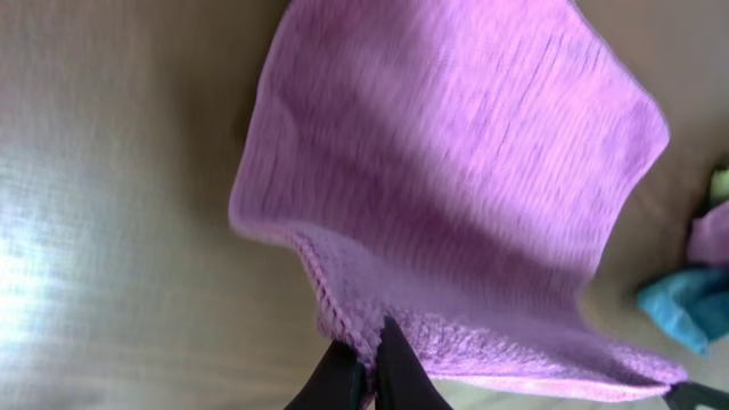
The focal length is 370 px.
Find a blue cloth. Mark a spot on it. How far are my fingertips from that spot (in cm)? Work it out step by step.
Where the fingertips would meet: pixel (363, 336), depth: about 9.5 cm
Blue cloth: pixel (685, 301), depth: about 42.2 cm
Ahead = object depth - fingertip depth = 42.2 - 9.5 = 32.7 cm
Right of the fingertips: about 36.7 cm
Down from the fingertips: about 7.7 cm
Straight-line distance = sqrt(ahead^2 + right^2 + down^2) = sqrt(32.7^2 + 36.7^2 + 7.7^2) = 49.8 cm
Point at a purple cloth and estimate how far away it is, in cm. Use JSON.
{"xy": [459, 132], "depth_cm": 20.6}
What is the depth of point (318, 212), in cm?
17.2
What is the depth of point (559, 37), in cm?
22.4
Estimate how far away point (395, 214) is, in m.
0.20
